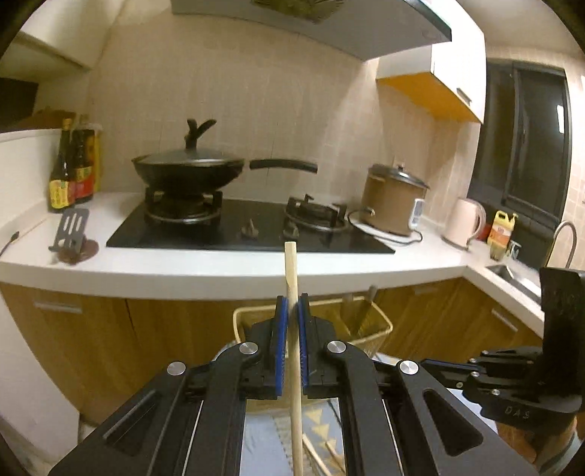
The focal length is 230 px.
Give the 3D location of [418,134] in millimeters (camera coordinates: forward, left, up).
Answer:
(1109, -727, 605)

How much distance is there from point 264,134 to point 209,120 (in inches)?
17.04

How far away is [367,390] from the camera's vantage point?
5.4 centimetres

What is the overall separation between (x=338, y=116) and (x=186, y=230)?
0.814m

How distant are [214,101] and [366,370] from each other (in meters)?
0.918

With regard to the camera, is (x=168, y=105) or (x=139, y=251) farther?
(x=168, y=105)

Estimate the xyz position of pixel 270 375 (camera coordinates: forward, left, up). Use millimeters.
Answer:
(64, 7, -44)

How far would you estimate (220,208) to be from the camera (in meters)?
0.648

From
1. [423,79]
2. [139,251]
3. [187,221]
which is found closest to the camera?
[139,251]

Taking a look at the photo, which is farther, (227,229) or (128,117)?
(128,117)

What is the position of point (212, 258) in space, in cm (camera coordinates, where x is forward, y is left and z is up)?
(40.5, 14.5, -3.6)

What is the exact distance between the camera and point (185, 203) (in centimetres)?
56.2

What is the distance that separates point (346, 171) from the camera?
3.425 feet

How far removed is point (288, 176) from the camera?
958 millimetres

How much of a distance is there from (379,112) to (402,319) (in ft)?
3.113

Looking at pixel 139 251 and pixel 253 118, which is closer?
pixel 139 251

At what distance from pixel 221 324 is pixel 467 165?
1.529 metres

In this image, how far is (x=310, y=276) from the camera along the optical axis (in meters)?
0.425

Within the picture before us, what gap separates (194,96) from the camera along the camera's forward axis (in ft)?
2.258

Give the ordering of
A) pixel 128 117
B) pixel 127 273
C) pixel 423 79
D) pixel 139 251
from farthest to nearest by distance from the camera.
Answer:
pixel 423 79
pixel 128 117
pixel 139 251
pixel 127 273

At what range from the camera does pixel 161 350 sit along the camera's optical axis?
0.390 meters

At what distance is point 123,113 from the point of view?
23.62 inches

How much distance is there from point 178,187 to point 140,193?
1.252 feet
